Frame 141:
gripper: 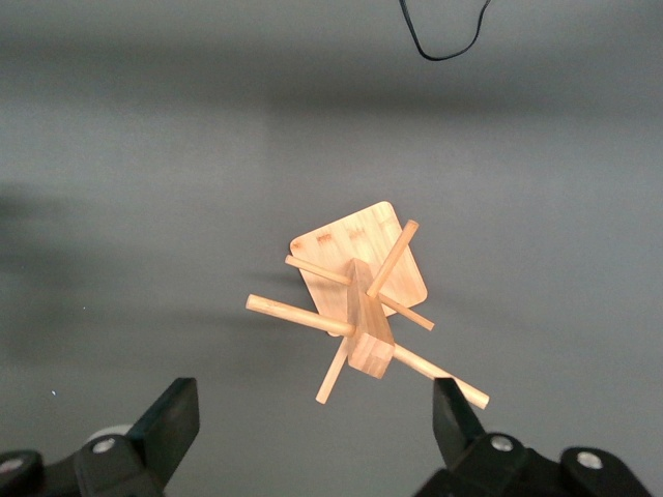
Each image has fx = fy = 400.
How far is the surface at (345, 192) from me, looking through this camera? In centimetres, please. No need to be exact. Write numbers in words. sixty centimetres
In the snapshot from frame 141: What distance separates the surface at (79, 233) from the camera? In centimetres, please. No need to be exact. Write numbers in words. sixty-two centimetres
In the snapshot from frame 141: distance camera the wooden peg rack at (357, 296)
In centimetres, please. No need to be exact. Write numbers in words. thirty-four centimetres
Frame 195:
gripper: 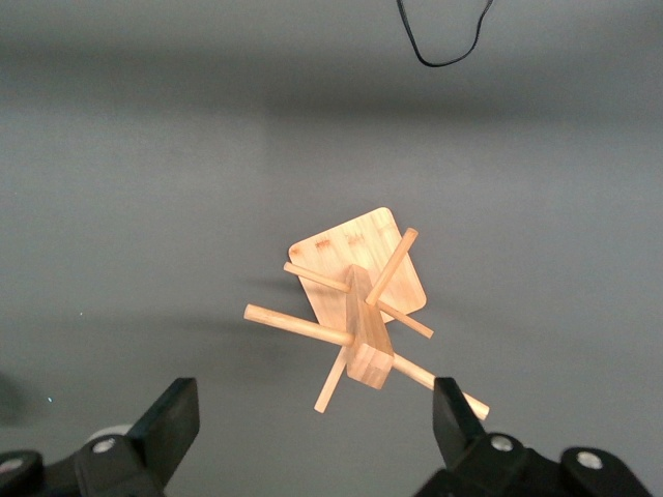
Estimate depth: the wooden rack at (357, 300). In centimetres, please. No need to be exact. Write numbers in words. thirty-five centimetres
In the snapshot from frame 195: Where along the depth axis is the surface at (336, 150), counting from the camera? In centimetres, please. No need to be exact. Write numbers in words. fifty-nine centimetres
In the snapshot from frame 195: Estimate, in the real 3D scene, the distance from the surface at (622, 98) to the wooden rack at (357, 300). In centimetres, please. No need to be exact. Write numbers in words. fifty-two centimetres
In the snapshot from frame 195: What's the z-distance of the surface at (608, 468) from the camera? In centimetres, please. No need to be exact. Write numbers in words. nine centimetres
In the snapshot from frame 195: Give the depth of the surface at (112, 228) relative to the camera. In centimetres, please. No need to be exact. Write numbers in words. sixty-one centimetres
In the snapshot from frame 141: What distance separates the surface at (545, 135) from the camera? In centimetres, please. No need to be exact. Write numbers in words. fifty-eight centimetres
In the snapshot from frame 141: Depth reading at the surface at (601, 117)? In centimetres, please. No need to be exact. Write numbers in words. fifty-seven centimetres
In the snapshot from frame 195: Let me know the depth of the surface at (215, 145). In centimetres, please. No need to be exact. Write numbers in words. fifty-nine centimetres
